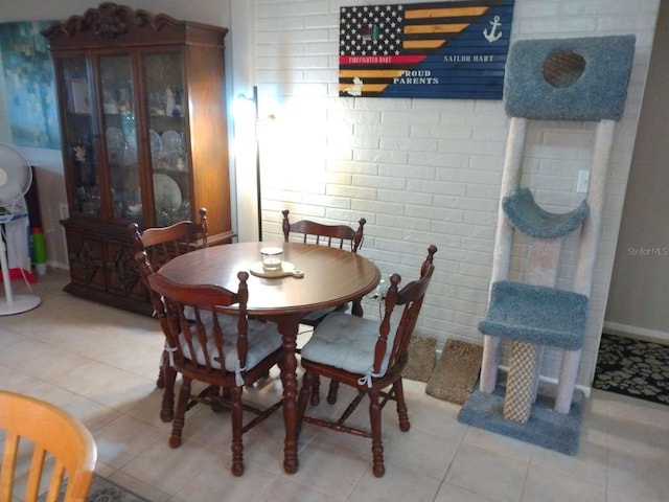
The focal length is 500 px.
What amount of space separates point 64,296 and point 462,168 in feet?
9.91

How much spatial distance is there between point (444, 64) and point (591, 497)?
6.70 ft

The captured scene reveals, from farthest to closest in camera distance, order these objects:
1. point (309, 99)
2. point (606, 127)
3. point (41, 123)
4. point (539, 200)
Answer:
1. point (41, 123)
2. point (309, 99)
3. point (539, 200)
4. point (606, 127)

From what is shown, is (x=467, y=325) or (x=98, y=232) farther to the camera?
(x=98, y=232)

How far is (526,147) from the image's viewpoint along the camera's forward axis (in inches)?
97.3

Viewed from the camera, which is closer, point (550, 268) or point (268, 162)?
point (550, 268)

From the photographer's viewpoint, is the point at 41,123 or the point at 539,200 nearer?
the point at 539,200

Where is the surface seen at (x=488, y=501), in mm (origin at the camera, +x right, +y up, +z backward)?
(583, -946, -1904)

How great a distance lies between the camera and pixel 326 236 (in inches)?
113

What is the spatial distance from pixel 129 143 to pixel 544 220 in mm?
2613

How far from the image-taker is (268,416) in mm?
2225

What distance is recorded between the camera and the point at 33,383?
2.63 m

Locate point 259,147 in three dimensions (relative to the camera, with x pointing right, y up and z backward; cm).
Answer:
(-47, 64, -314)

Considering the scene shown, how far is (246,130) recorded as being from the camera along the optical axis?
3137 mm

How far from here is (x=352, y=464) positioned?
2082 mm

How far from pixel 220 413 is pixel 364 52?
2.01 m

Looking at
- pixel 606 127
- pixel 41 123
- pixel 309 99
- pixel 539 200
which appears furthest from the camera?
pixel 41 123

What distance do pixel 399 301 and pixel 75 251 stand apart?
9.41 feet

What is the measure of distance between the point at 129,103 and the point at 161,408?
196cm

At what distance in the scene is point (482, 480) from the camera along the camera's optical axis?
2.01m

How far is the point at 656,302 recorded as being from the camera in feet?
10.6

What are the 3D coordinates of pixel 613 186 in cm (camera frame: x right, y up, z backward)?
(129, 30, -233)

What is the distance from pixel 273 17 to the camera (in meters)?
2.97
